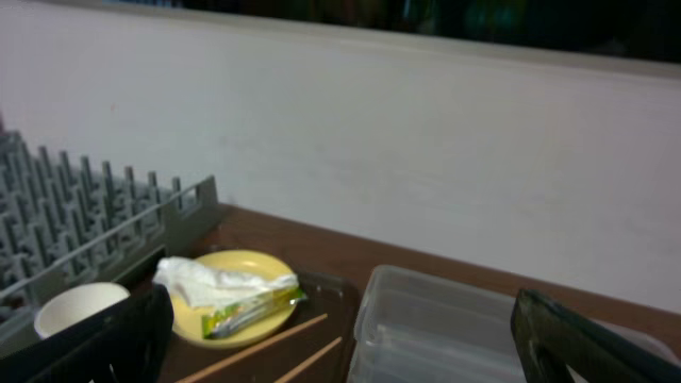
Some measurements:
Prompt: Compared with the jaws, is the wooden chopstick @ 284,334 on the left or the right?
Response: Left

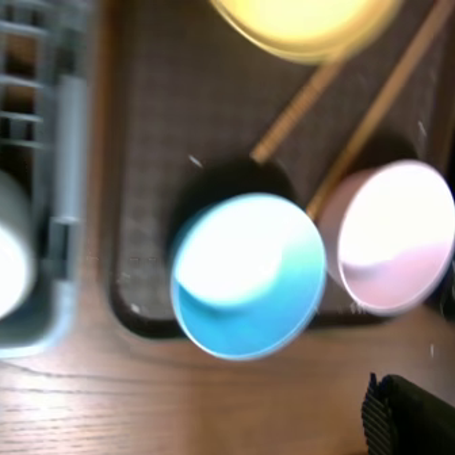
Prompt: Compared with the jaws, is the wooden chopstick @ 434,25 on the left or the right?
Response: Right

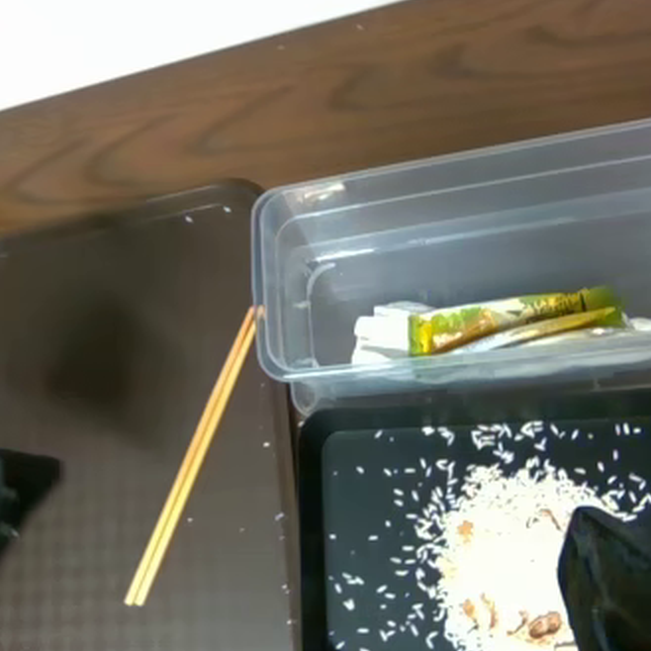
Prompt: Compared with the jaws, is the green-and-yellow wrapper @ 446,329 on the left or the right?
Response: Right

